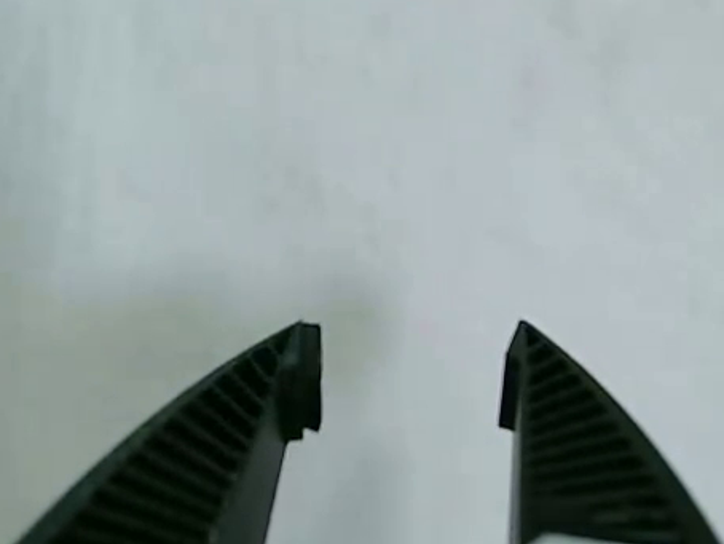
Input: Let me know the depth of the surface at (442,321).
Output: 6.4 inches.
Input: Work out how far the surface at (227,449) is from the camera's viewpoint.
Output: Around 4.0 inches.
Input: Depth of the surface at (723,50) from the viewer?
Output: Estimated at 6.6 inches.
